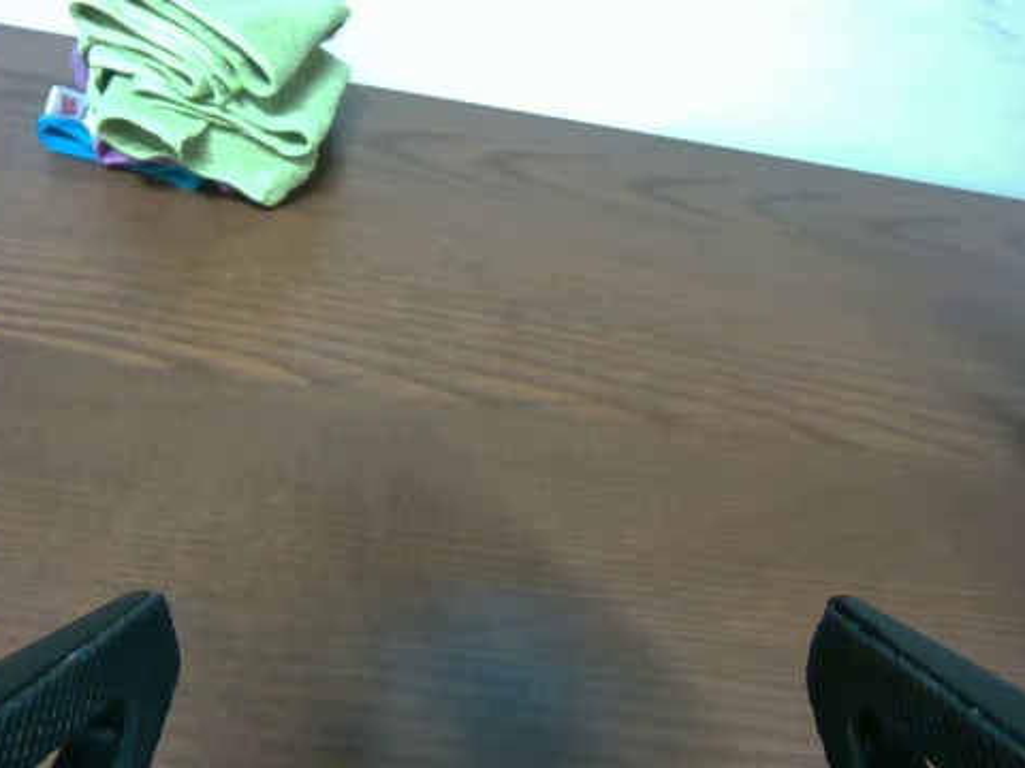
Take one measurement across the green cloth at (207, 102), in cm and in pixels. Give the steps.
Actual size: about 13.8 cm
Edges: (90, 102), (338, 102)
Size in pixels = 338 - 90 = 248 px
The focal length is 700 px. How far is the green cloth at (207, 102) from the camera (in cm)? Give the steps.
Depth = focal length * actual size / size in pixels = 700 * 13.8 / 248 = 39.0 cm
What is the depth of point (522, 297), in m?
0.394
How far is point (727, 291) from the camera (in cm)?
43.9
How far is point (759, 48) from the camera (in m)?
0.571
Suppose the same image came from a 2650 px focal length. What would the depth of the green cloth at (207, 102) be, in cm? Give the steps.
Depth = focal length * actual size / size in pixels = 2650 * 13.8 / 248 = 147.5 cm
